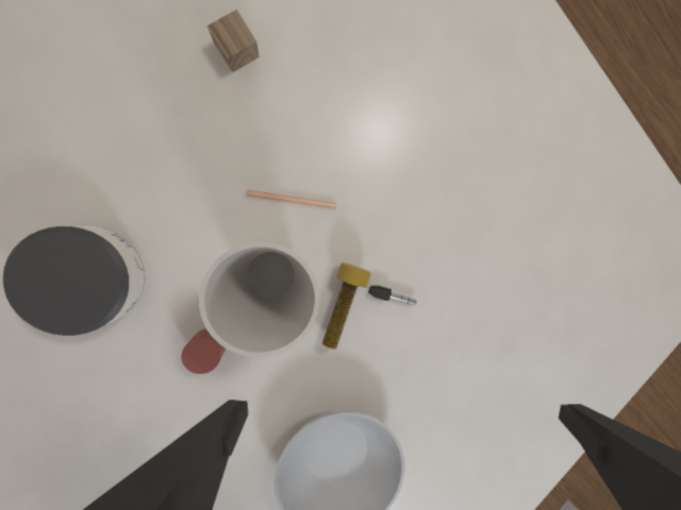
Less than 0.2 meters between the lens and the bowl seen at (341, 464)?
No
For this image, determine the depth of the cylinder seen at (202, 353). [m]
Roughly 0.26 meters
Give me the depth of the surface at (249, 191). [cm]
Roughly 28 centimeters
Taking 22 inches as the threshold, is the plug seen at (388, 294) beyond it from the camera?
No
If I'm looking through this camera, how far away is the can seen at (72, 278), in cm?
Roughly 23 centimeters
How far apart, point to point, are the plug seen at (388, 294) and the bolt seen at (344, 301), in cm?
Roughly 5 centimeters
